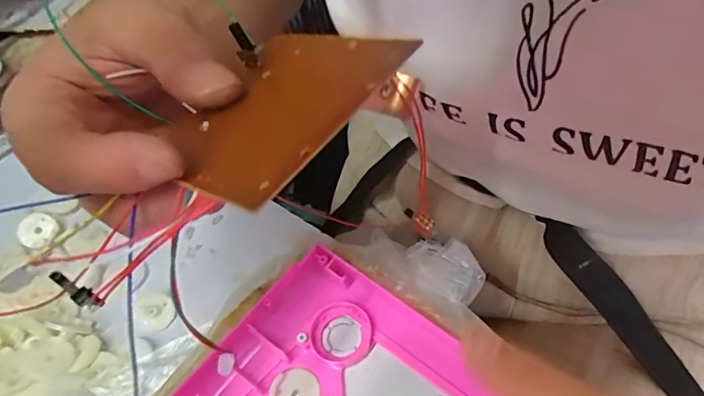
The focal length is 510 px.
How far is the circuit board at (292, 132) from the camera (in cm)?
15.2
